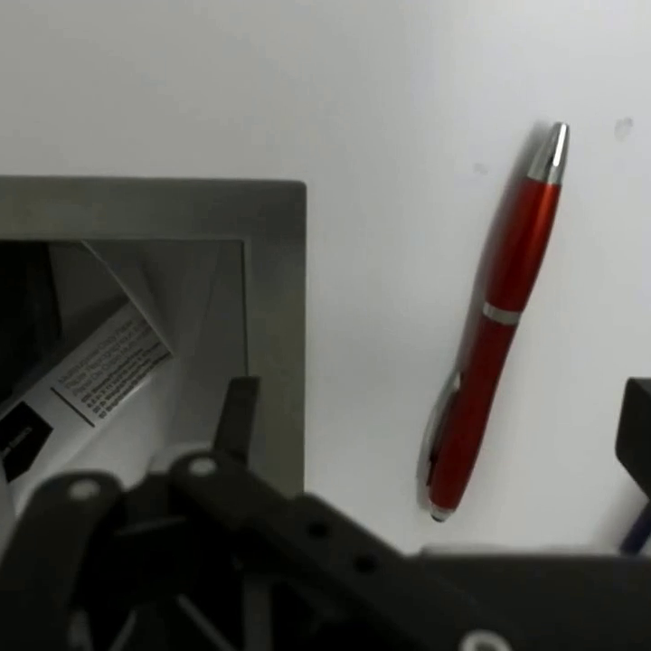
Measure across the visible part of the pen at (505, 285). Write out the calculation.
Physical size ≈ 13.3 cm
Edge pixels: (431, 513), (558, 123)
Apparent size = √((558 − 431)² + (513 − 123)²) = 410 px
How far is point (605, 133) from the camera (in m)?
0.185
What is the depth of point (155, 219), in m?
0.189
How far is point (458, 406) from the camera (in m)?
0.213
